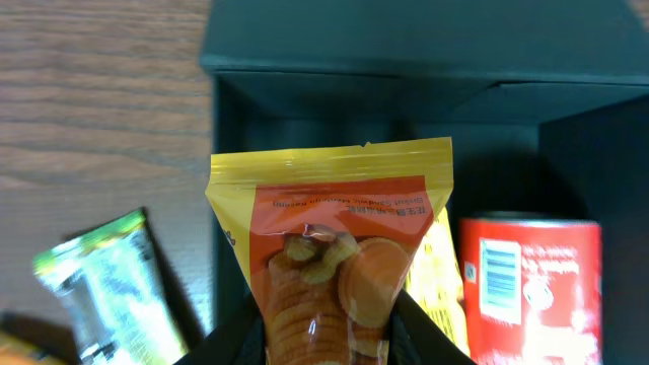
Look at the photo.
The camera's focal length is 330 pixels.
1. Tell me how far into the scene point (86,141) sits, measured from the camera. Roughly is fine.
197 millimeters
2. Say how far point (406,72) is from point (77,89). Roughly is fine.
194 millimeters
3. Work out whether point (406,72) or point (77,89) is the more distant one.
point (77,89)
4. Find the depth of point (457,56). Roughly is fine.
132 millimeters
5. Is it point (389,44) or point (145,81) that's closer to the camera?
point (389,44)
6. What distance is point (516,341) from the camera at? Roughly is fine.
149 millimeters
